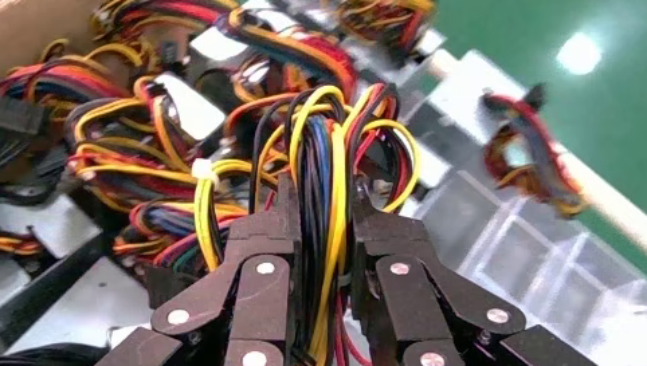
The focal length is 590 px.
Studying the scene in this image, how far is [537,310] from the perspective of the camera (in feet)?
1.995

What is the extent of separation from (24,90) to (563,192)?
43.2 centimetres

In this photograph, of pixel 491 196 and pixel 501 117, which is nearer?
pixel 501 117

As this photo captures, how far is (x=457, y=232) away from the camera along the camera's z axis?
0.631m

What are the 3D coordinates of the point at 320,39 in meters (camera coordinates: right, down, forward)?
(-0.003, -0.094, 0.385)

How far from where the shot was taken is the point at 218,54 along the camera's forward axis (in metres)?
0.448

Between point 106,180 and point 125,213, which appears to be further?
point 125,213

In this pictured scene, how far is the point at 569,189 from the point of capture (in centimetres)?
52.3

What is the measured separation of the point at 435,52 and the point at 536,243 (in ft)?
0.856

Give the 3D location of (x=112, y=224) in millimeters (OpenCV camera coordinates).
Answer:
(-134, 26, 361)

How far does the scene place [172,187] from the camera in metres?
0.318

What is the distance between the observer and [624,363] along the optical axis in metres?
0.606

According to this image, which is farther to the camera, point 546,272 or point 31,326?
point 546,272

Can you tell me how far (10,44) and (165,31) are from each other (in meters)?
0.138

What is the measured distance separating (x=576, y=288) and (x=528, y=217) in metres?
0.091

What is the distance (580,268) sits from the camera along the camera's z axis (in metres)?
0.663

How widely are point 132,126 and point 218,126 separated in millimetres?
84

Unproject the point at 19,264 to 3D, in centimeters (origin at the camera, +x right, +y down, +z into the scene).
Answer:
(-18.1, 4.9, 33.6)

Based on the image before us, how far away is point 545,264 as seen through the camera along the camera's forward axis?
2.142 feet

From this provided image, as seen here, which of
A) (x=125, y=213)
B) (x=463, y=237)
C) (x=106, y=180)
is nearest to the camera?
(x=106, y=180)

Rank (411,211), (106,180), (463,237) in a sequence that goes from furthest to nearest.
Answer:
(463,237), (411,211), (106,180)

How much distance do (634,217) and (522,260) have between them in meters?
0.120

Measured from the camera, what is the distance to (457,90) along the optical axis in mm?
515
